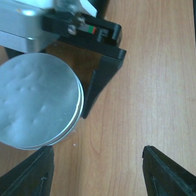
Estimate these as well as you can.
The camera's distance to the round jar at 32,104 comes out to 5.1 inches.
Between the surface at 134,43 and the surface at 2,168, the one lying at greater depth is the surface at 134,43.
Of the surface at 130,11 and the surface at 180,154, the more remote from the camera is the surface at 130,11.
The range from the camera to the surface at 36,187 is 3.0 inches.
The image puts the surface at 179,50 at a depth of 8.7 inches.
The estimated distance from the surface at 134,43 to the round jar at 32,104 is 6.4 inches.
